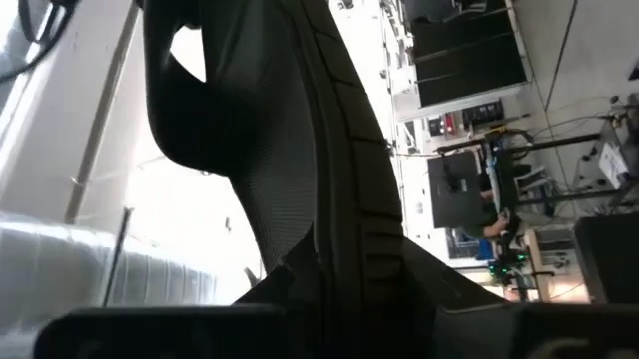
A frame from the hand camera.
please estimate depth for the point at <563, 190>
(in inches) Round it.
Around 117 inches.
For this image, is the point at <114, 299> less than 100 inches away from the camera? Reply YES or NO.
YES.
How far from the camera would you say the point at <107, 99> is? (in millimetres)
Around 2178 millimetres.
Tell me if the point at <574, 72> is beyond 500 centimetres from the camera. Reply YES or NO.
NO.
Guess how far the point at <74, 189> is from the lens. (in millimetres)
Around 1881 millimetres.
